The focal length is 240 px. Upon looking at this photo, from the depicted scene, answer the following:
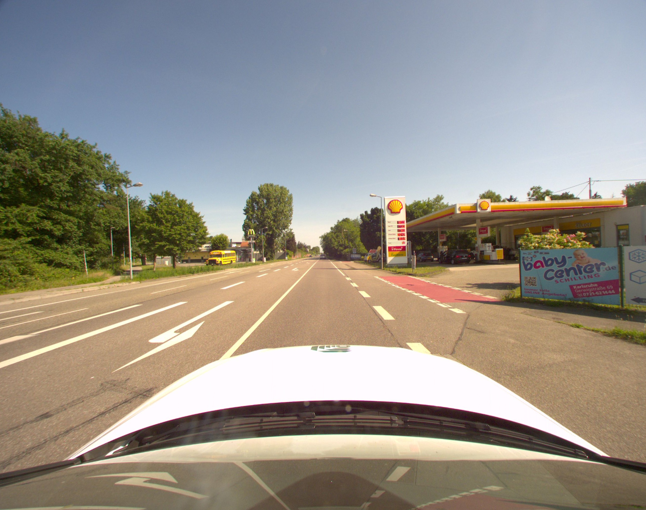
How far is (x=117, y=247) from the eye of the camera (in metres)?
41.0

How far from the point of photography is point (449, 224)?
31.9 m

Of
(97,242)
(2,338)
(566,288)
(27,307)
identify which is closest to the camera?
(2,338)

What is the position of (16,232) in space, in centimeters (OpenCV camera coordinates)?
(-2733, -202, 2210)

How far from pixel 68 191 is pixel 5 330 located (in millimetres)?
22261

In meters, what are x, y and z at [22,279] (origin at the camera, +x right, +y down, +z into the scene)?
(-18.76, 1.49, 15.48)

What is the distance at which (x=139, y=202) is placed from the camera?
41.4 m

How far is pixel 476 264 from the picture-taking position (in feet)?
79.5

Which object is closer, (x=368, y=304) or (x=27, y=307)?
(x=368, y=304)

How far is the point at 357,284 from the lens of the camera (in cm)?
1203

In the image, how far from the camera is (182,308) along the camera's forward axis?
711 cm

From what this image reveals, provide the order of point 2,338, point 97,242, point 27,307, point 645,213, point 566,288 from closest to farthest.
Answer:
point 2,338, point 566,288, point 27,307, point 645,213, point 97,242

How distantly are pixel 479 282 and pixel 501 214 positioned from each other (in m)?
15.4

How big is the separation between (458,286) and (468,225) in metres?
28.4

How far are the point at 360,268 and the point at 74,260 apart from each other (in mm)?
26403

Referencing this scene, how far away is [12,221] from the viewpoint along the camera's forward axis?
729 inches

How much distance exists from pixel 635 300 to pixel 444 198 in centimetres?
5394

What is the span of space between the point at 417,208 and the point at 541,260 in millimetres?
48304

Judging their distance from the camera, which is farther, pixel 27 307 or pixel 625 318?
pixel 27 307

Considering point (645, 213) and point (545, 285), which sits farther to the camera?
point (645, 213)

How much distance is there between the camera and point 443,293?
8935mm

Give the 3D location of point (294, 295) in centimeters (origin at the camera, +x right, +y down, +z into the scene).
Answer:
(-106, 149, 897)

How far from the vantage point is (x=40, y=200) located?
796 inches
